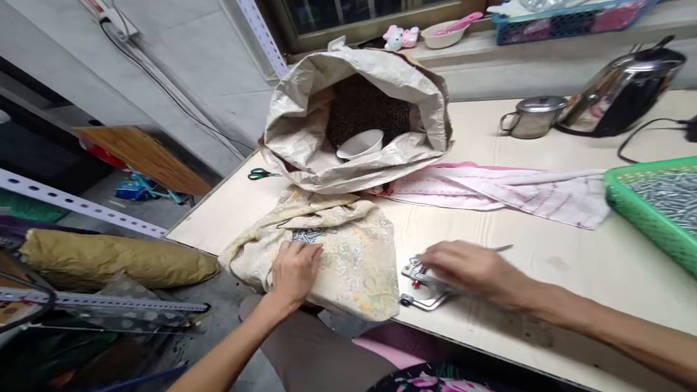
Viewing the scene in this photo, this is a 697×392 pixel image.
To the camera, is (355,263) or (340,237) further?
(340,237)

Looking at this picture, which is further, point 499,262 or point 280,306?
point 280,306

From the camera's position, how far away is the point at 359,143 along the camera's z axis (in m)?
0.514

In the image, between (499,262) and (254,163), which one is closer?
(499,262)

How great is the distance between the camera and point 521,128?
54.8 centimetres

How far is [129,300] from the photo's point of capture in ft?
2.561

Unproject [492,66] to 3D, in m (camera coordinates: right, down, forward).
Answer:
(0.372, -0.447, 0.647)

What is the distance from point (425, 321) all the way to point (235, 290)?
1224mm

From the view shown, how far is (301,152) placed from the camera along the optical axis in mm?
459

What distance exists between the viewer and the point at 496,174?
1.525 feet

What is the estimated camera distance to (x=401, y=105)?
2.034ft

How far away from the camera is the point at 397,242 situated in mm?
425

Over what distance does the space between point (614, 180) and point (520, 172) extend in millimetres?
117

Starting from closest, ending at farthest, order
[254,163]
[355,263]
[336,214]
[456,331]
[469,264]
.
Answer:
[469,264]
[456,331]
[355,263]
[336,214]
[254,163]

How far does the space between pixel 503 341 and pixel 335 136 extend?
61.4 cm

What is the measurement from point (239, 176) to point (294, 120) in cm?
33.1

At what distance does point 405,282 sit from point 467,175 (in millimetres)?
302

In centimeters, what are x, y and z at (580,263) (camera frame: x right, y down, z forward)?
(34.2, 13.3, 35.0)

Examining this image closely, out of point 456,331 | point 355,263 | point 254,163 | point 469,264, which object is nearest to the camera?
point 469,264

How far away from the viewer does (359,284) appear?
376 millimetres

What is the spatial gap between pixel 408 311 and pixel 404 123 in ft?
1.826

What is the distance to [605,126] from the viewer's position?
501 mm

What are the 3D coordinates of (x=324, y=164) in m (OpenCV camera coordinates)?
(-0.054, -0.088, 0.484)
